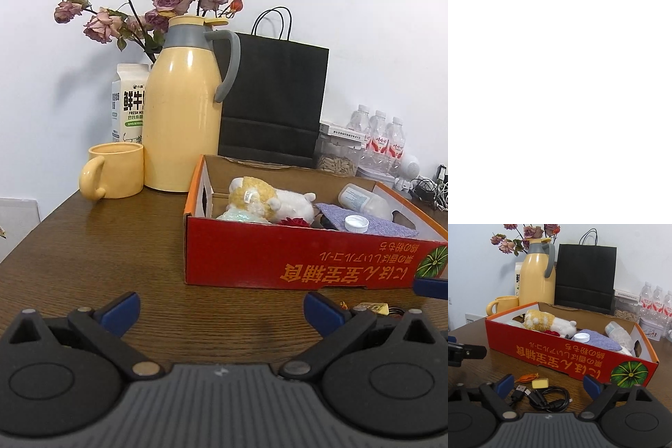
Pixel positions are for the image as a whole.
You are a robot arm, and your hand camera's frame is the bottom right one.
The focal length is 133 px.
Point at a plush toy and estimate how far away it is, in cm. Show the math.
Location: (547, 323)
Edge pixels: (524, 317), (576, 329)
Apparent size = sqrt((576 - 524)^2 + (329 - 317)^2) = 53 px
True size: about 12.8 cm
Distance from the camera = focal length * true size / apparent size = 133 * 12.8 / 53 = 32.1 cm
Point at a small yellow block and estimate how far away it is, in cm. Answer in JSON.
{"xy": [540, 383], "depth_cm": 16.9}
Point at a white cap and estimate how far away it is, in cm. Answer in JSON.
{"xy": [582, 338], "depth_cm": 23.9}
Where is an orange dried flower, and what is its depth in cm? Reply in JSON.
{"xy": [527, 378], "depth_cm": 19.9}
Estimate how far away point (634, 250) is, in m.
0.400
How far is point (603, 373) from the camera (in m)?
0.186
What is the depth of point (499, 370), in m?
0.223
